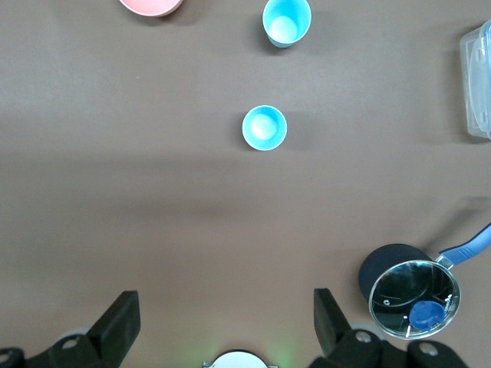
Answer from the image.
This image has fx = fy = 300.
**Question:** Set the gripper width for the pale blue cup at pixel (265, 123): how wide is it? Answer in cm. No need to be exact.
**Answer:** That'd be about 8 centimetres.

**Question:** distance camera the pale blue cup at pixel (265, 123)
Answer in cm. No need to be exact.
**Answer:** I'd say 59 centimetres.

